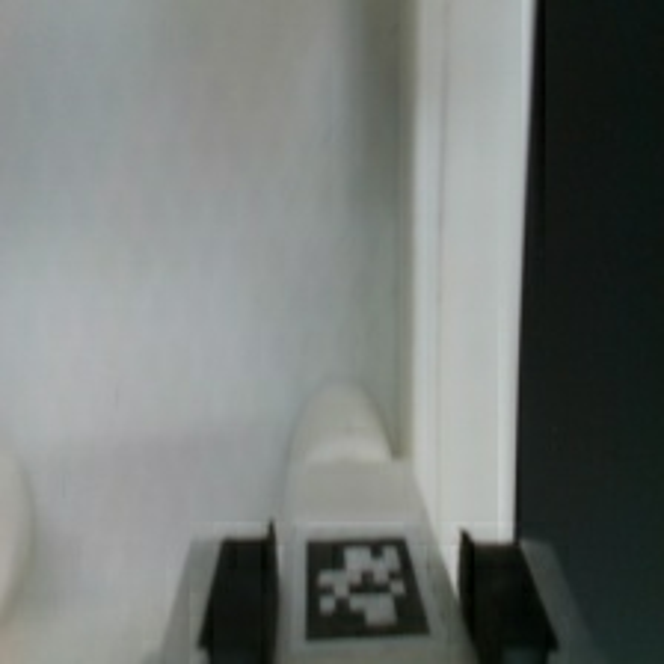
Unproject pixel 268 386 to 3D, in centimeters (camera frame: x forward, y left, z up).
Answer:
(14.7, 2.2, -1.1)

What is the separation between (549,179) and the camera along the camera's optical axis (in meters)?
0.141

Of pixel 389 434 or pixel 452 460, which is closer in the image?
pixel 452 460

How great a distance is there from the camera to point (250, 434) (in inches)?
5.85

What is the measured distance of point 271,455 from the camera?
150 millimetres

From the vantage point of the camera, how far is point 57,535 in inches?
5.94

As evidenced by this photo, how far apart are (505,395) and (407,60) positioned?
59mm

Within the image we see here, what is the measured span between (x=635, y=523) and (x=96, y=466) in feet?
0.584

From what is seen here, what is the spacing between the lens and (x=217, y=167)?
13.7cm

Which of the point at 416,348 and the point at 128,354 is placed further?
the point at 128,354

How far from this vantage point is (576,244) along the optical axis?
0.145 m

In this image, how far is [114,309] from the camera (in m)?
0.142

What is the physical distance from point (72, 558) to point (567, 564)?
0.539 ft

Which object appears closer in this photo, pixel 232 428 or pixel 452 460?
pixel 452 460

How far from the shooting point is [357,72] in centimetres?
13.4

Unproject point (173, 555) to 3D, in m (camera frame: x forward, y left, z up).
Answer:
(0.153, 0.053, -0.042)

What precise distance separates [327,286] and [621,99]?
0.303 ft

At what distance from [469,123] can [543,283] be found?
2.00 inches

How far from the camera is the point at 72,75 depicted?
0.132 metres

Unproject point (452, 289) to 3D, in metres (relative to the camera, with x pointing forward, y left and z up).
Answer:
(0.118, -0.029, 0.005)

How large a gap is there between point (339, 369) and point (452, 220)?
47 millimetres
